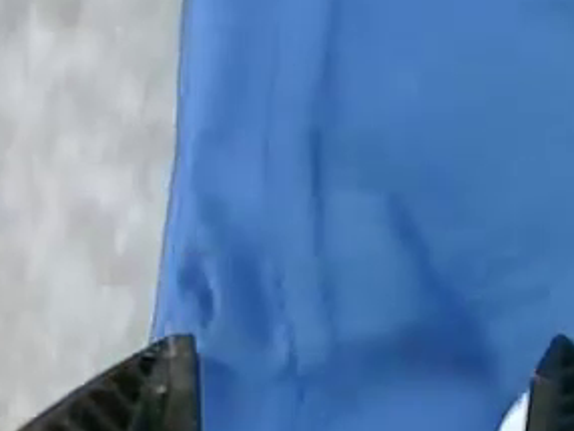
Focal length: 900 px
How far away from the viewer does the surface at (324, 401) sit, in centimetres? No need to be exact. 16 centimetres
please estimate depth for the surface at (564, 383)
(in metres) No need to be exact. 0.11 metres
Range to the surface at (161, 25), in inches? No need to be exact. 5 inches
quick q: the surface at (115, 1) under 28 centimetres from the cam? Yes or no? yes
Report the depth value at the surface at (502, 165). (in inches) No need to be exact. 6 inches
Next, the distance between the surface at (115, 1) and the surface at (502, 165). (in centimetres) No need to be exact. 7 centimetres
